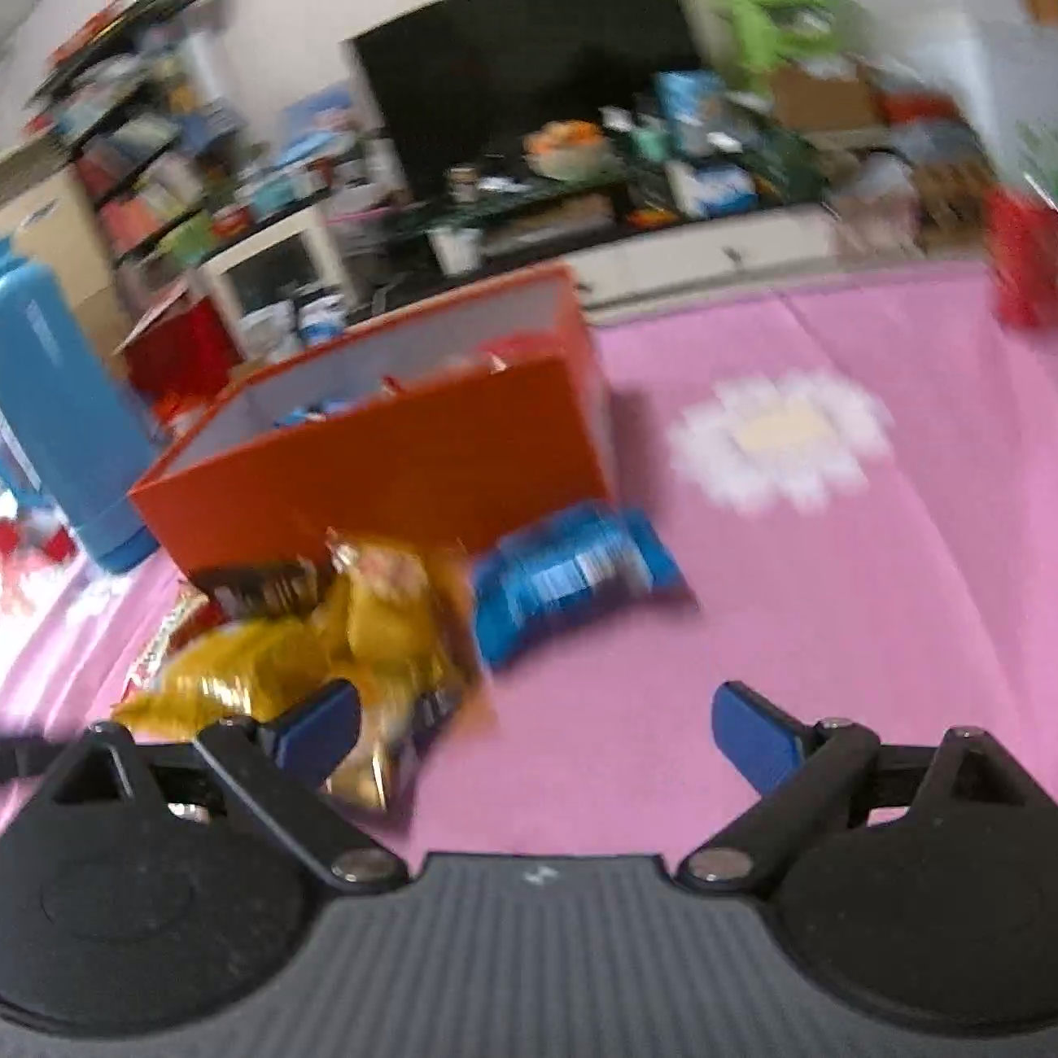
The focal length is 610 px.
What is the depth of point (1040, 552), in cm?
19.9
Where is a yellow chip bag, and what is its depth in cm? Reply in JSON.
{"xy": [338, 649], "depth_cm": 24.0}
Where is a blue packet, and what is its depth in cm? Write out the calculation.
Location: (576, 570)
Edges: (473, 613), (658, 538)
Size in pixels = √((658 − 473)² + (613 − 538)²) = 200 px
Real size ≈ 8.8 cm
Depth = focal length × real size ÷ size in pixels = 610 × 8.8 ÷ 200 = 26.8 cm
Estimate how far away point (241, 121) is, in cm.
165.6
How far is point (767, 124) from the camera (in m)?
1.348
